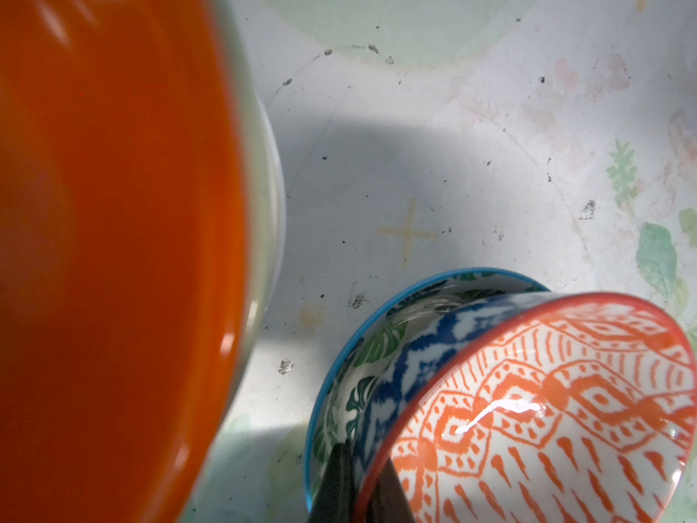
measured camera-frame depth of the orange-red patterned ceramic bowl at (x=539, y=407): 124 millimeters
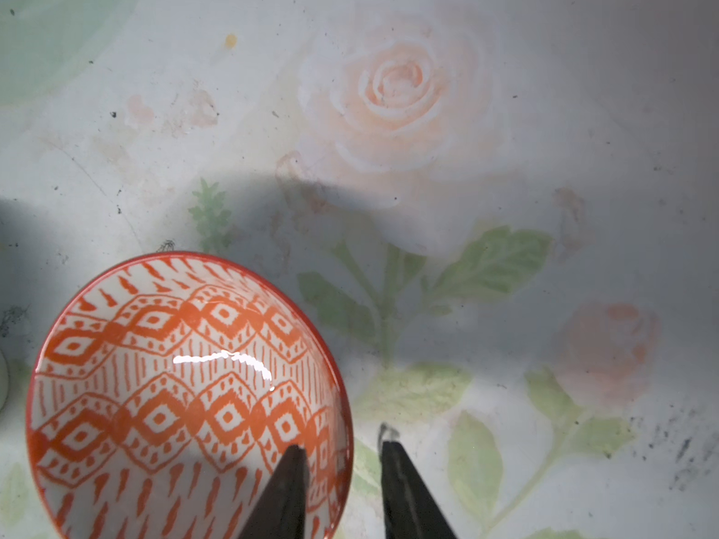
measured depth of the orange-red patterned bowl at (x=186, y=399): 139 millimeters
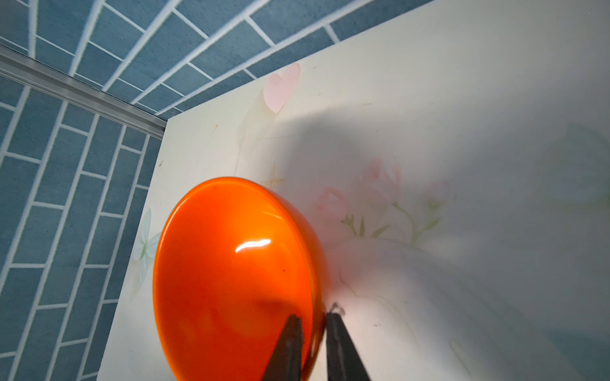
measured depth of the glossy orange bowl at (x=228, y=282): 131 millimeters
